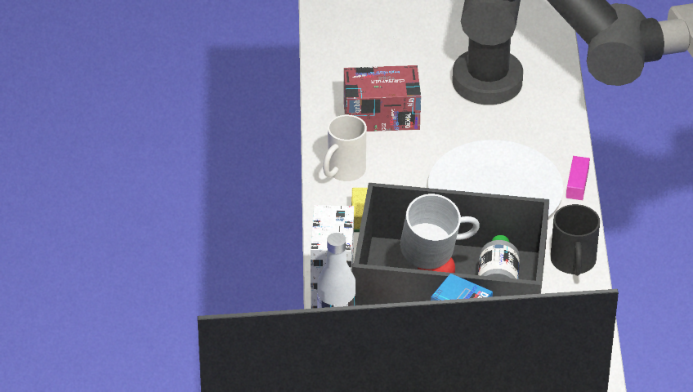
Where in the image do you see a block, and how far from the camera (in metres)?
(578,178), 4.346 metres

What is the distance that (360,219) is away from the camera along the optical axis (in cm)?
426.7

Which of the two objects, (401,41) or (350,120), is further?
(401,41)

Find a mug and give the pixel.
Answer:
[574, 238]

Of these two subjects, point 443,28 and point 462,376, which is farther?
point 443,28

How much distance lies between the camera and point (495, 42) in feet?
14.552

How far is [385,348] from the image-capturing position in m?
3.548

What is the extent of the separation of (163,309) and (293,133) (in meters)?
0.594

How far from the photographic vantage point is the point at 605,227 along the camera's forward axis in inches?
209.54

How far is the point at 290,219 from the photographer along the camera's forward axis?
5336mm

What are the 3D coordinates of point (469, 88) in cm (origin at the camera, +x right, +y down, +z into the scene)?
(21.8, -19.1, 451.1)

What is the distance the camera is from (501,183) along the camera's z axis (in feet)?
14.344

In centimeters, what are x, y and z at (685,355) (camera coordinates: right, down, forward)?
(67.3, 31.8, 505.6)

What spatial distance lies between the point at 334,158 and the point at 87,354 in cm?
93.5

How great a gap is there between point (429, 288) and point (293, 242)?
48.84 inches

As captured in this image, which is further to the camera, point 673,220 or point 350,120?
point 673,220

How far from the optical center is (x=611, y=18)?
14.082 feet

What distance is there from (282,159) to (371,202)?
1.288 meters

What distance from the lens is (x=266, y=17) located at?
5.822 metres
